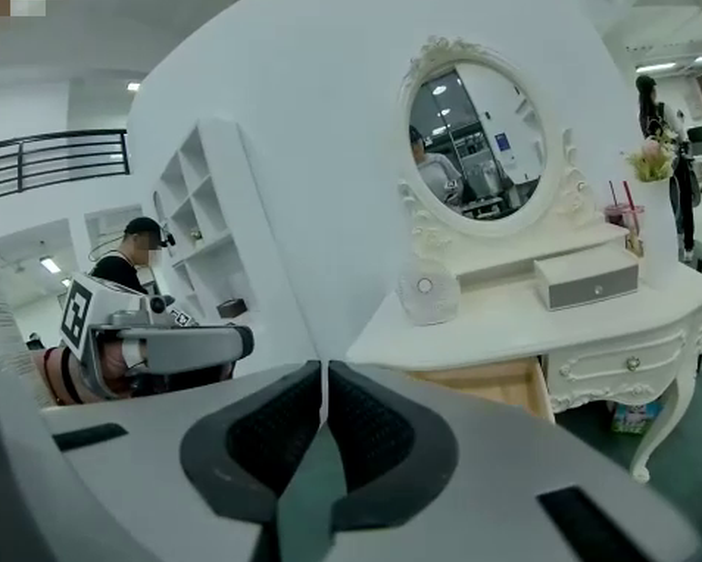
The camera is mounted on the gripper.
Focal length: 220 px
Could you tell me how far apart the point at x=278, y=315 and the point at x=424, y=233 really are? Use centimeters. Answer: Approximately 80.1 centimeters.
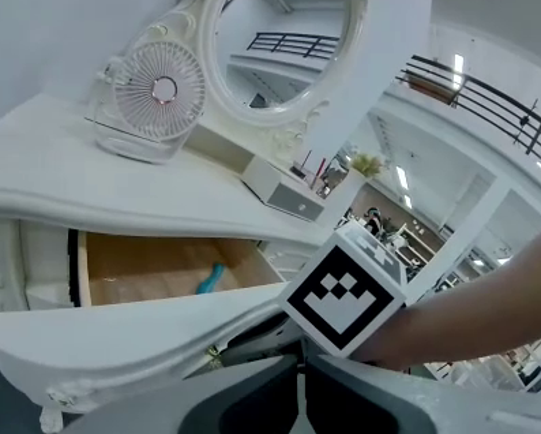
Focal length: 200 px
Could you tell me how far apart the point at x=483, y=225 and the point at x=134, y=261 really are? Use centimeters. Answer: Approximately 309.3 centimeters.
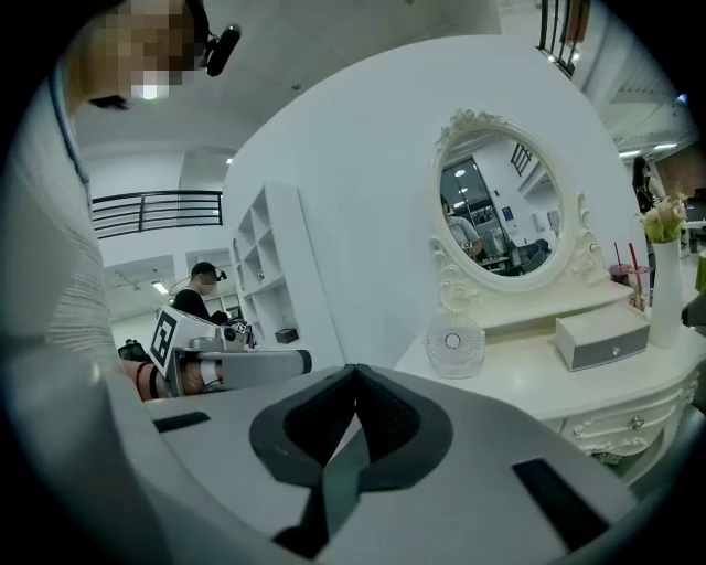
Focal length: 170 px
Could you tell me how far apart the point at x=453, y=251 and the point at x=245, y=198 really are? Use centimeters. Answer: Approximately 225.5 centimeters.
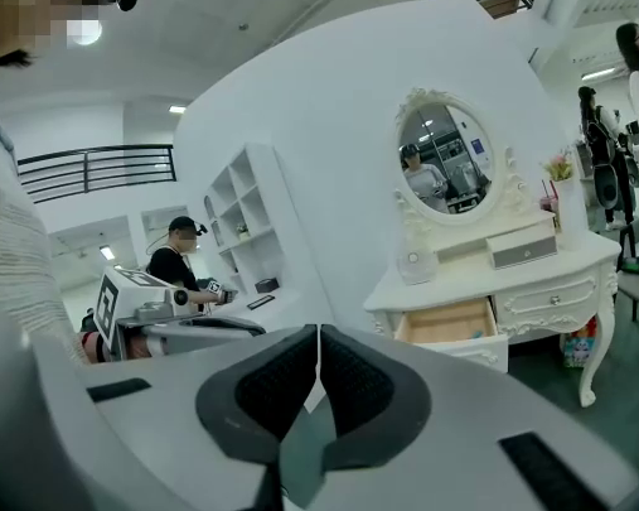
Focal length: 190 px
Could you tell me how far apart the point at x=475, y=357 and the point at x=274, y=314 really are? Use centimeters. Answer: Approximately 98.4 centimeters.
